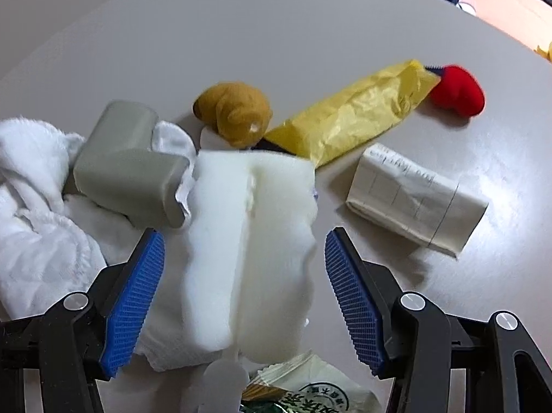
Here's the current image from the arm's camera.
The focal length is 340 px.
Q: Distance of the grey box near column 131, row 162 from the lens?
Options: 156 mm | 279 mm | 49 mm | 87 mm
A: 156 mm
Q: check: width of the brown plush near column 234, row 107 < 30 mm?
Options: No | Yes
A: No
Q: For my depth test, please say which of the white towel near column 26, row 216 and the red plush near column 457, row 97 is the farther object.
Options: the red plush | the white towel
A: the red plush
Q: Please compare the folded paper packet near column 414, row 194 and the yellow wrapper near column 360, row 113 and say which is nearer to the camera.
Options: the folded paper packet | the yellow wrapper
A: the folded paper packet
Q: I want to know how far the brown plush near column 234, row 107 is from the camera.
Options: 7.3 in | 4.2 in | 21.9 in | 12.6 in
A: 7.3 in
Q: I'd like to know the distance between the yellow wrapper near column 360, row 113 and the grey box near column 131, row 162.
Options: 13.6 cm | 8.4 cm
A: 13.6 cm
